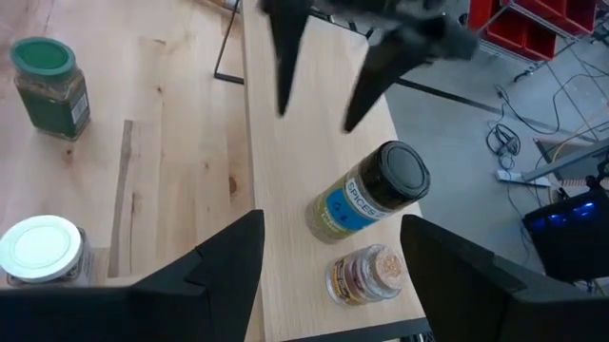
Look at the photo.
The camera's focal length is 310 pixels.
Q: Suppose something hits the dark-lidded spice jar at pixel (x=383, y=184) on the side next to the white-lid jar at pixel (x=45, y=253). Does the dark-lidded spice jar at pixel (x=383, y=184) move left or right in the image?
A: right
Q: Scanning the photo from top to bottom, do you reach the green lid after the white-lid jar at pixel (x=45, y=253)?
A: no
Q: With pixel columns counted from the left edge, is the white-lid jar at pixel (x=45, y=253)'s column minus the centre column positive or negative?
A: negative
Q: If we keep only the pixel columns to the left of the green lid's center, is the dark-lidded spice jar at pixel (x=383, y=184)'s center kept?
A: no
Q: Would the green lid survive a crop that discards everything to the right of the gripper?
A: yes
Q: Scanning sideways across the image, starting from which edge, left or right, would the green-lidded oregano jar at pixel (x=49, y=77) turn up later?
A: right
